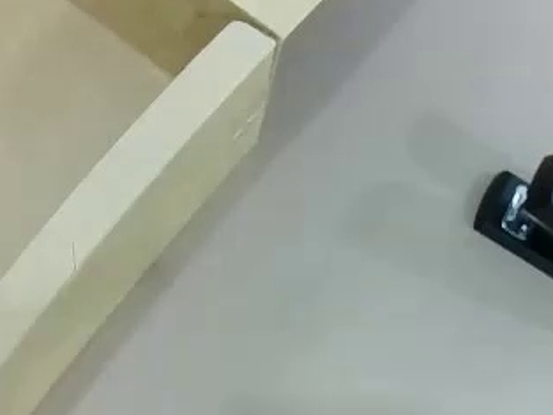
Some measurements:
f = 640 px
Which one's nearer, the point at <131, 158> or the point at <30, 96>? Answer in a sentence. The point at <131, 158> is closer.
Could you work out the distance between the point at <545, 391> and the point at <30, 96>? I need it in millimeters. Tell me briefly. About 275 mm apart.
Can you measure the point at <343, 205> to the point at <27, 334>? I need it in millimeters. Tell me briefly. Straight line: 155 mm.
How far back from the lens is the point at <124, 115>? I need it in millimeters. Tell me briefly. Depth: 282 mm.
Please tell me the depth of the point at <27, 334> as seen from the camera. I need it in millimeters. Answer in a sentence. Its depth is about 170 mm.
